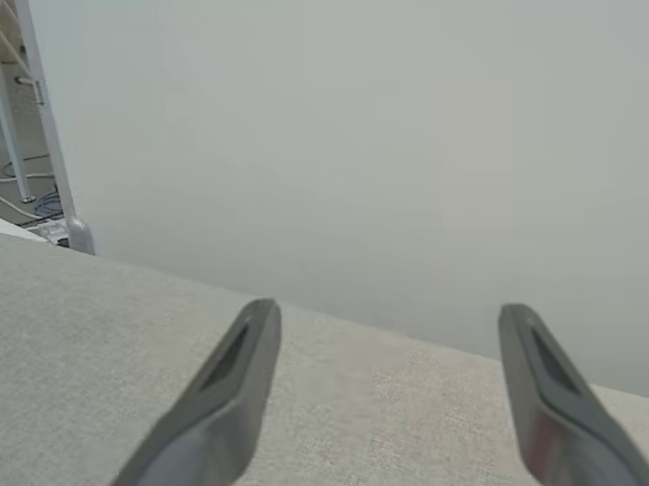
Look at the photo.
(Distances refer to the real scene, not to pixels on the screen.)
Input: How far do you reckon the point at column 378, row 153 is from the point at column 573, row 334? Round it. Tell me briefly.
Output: Straight line: 12 inches.
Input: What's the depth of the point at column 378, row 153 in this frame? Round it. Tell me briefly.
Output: About 25 inches from the camera.
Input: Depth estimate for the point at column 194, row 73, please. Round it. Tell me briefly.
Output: 27 inches or so.
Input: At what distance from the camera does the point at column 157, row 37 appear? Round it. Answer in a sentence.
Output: The camera is 27 inches from the point at column 157, row 37.
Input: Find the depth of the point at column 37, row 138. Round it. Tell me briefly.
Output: Depth: 79 inches.
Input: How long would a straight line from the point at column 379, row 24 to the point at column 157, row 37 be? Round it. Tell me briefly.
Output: Straight line: 11 inches.
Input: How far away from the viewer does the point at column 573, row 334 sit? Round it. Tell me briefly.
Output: Estimated at 24 inches.
